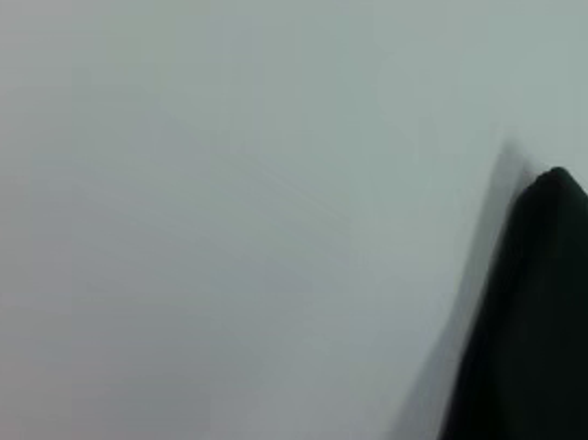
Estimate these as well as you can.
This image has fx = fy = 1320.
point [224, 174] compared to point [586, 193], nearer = point [224, 174]
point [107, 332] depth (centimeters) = 17.5
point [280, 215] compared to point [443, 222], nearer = point [280, 215]
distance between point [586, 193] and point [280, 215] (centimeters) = 10.4
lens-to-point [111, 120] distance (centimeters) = 18.4
